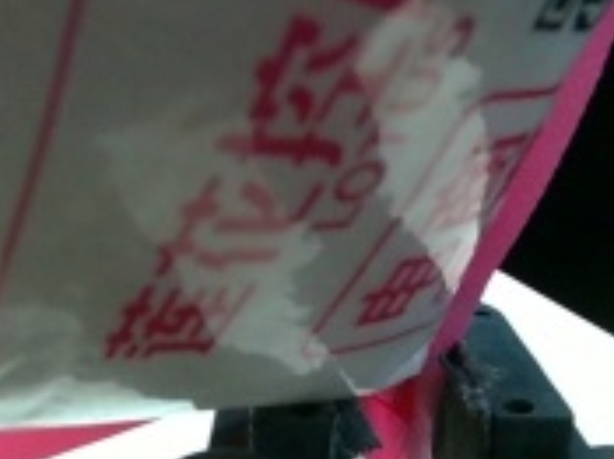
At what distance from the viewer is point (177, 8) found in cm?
4.4

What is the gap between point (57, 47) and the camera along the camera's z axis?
44 millimetres

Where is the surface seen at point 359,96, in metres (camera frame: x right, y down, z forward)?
(0.004, -0.009, 0.053)

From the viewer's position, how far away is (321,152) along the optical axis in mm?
55

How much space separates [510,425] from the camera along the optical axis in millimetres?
71

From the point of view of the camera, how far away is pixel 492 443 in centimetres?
7.1

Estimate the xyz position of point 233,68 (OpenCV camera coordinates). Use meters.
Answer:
(-0.005, -0.010, 0.048)

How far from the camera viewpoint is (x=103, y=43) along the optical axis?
1.75 inches

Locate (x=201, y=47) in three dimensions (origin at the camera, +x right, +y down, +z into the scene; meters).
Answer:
(-0.006, -0.011, 0.046)

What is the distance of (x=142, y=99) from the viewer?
0.05 metres

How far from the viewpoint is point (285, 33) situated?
1.87 inches

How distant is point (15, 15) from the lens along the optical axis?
1.66 inches
